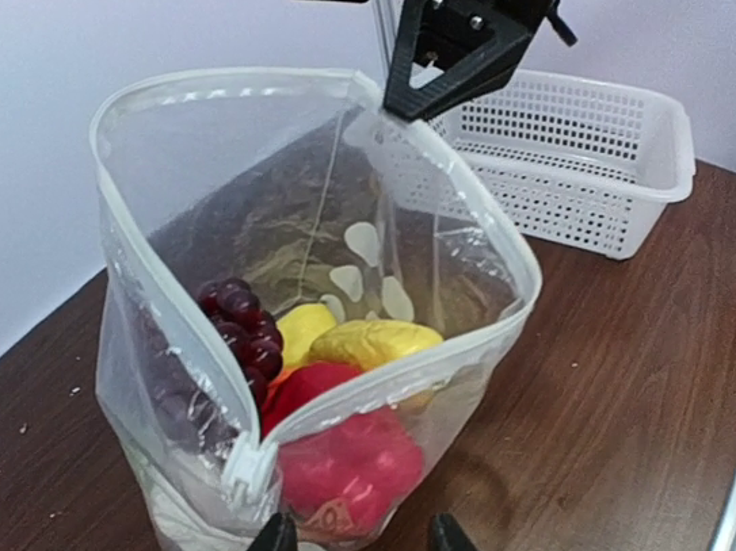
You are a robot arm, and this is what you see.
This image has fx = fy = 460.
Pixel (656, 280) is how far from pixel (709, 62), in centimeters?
approx. 38.9 cm

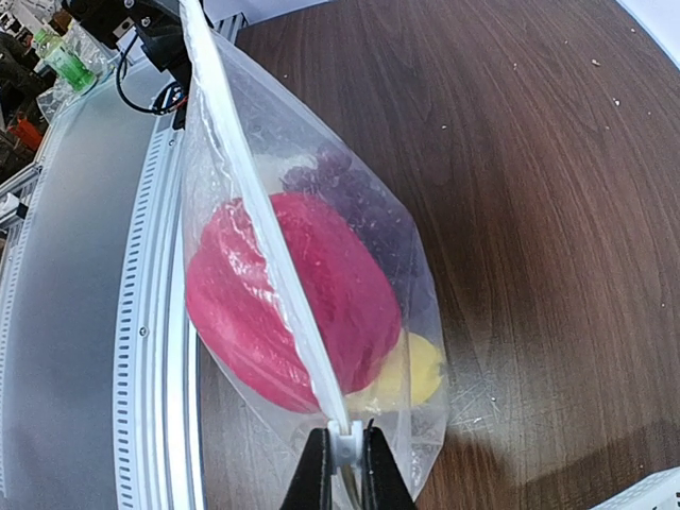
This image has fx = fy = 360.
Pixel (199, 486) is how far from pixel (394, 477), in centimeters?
approx. 32.6 cm

